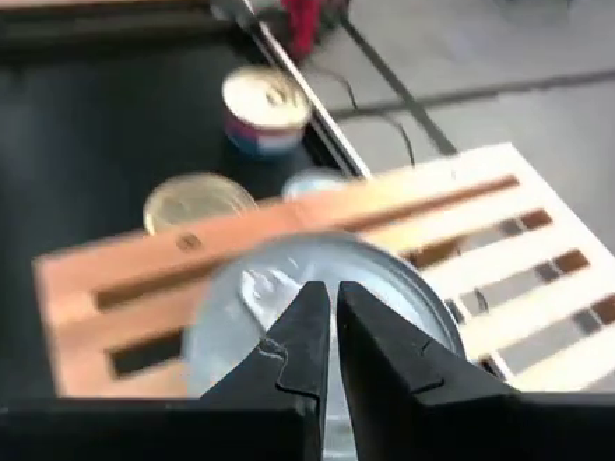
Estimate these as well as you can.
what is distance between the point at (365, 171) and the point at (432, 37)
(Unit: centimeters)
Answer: About 216.6 cm apart.
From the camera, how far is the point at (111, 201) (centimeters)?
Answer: 38.5 cm from the camera.
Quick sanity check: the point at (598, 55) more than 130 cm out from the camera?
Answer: Yes.
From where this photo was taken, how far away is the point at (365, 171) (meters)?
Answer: I'd estimate 0.446 m.
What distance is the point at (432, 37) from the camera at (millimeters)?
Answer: About 2319 mm from the camera.
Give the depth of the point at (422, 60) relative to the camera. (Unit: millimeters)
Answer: Depth: 2163 mm.
